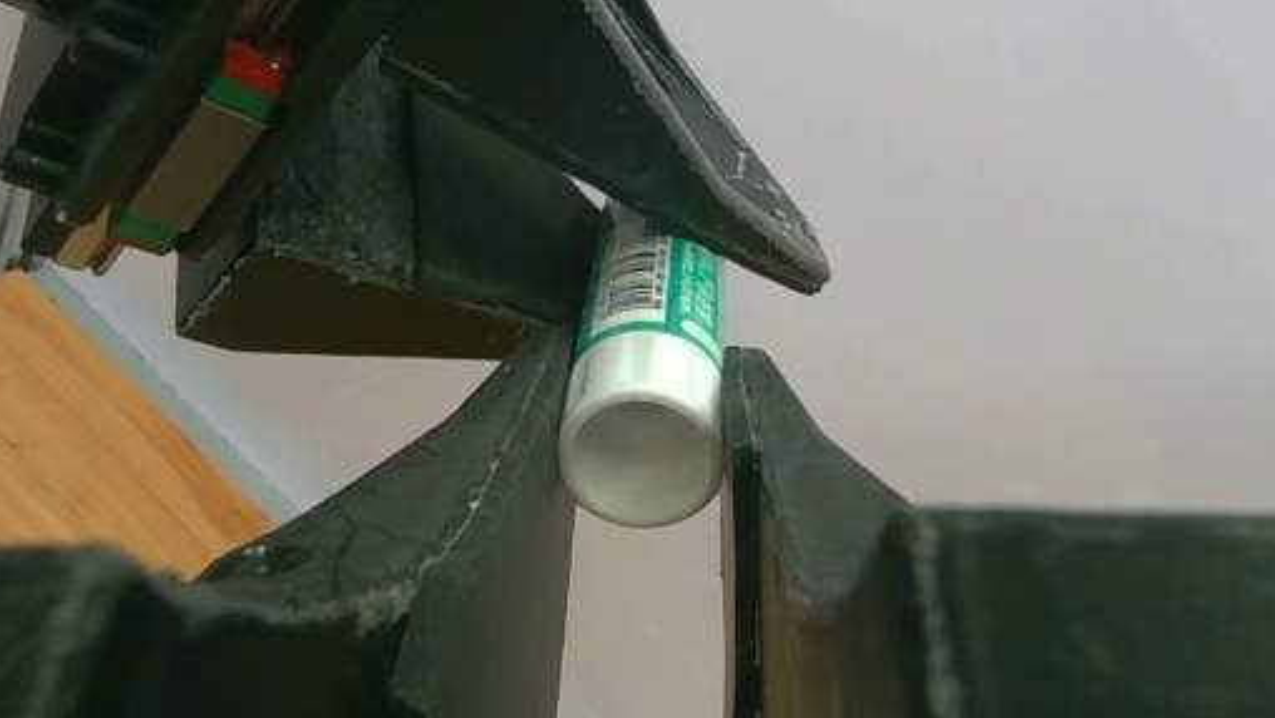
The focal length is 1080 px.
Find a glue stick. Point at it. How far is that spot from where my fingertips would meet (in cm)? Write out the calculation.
Where the fingertips would meet: pixel (648, 363), depth ≈ 14.9 cm
Glue stick: pixel (638, 440), depth ≈ 12.1 cm
Forward = object depth - fingertip depth = 12.1 - 14.9 = -2.8 cm
Right of the fingertips ≈ 0.0 cm
Down from the fingertips ≈ 0.5 cm
Straight-line distance = √(forward² + right² + down²) = √((-2.8)² + 0.0² + 0.5²) = 2.8 cm
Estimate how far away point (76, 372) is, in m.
0.70
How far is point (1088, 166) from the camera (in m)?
0.47
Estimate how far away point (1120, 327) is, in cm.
47.6
